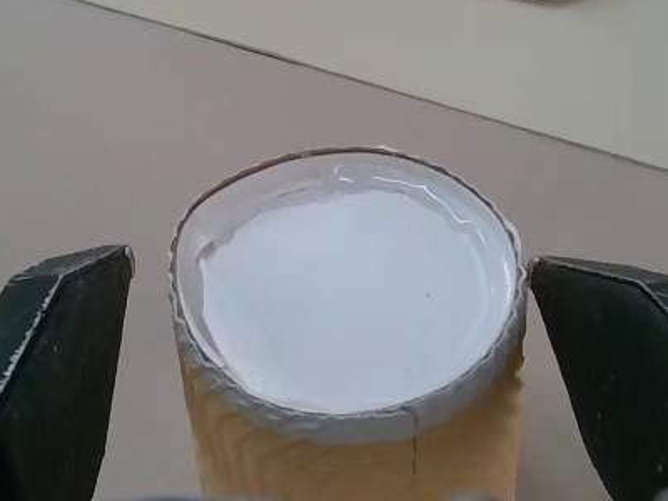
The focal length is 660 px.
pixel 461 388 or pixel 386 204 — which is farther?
pixel 386 204

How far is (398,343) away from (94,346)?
43 millimetres

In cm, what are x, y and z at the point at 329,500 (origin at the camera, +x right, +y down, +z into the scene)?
(-0.1, 3.3, 8.8)

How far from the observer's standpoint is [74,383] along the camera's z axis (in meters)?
0.073

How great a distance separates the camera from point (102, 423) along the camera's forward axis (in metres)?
0.085

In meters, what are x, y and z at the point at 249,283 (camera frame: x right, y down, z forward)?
(-0.014, 0.005, 0.106)

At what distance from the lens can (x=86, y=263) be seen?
0.087 metres

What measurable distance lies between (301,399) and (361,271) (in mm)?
28

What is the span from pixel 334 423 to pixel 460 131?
0.640ft

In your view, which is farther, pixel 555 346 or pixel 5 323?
pixel 555 346

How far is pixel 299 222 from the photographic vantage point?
0.380 ft

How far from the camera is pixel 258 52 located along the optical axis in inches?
12.14

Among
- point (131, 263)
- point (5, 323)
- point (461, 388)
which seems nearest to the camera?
point (5, 323)

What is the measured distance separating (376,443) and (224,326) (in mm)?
31

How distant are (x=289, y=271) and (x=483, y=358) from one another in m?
0.034

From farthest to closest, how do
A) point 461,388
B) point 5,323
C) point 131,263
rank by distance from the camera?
point 131,263, point 461,388, point 5,323

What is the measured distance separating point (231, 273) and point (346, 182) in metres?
0.029

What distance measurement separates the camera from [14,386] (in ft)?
0.193

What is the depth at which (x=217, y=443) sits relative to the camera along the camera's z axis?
0.318 ft

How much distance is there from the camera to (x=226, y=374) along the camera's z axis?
9.3cm

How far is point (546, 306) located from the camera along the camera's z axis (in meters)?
0.104

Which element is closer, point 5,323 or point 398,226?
point 5,323

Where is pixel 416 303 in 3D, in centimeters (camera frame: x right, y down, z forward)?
(1.3, 0.8, 10.3)
